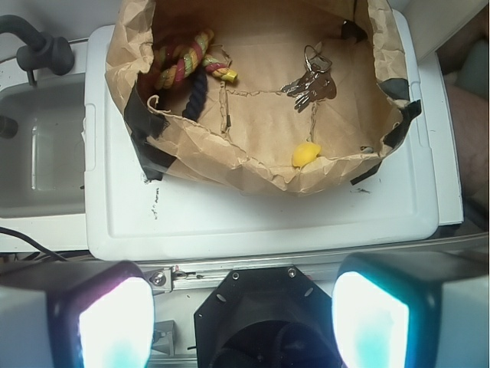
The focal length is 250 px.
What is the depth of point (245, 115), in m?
0.29
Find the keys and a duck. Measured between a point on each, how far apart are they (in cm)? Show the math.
Keys: at (311, 83), depth: about 29.2 cm
Duck: at (306, 154), depth: about 26.8 cm
Difference across the image: about 8.8 cm
Depth difference = 29.2 - 26.8 = 2.4 cm
Straight-line distance = sqrt(difference across the image^2 + depth difference^2) = sqrt(8.8^2 + 2.4^2) = 9.1 cm
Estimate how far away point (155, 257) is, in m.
0.29
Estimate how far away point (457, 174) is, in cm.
28.4
